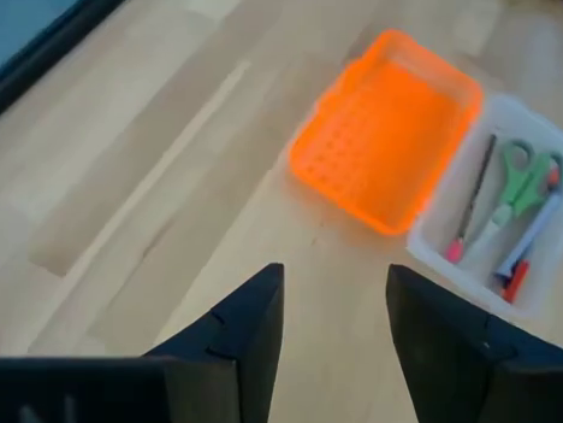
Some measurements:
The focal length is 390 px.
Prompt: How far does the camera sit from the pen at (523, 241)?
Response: about 38.0 cm

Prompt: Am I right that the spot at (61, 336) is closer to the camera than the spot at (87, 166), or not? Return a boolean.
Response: true

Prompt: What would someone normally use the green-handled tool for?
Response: It's a pair of scissors, normally used for cutting things like paper.

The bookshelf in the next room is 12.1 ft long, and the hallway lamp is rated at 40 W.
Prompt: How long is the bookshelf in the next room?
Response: 12.1 ft

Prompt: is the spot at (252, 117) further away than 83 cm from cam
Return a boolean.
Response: false

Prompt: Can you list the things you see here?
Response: There's an orange basket, a white tray holding scissors and some pens or markers, a wooden surface, and the dark fingers of a gripper.

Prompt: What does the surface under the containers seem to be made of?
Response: It seems to be made of light-coloured wood, or something with a wood-look finish.

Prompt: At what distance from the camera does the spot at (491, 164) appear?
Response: about 42.0 cm

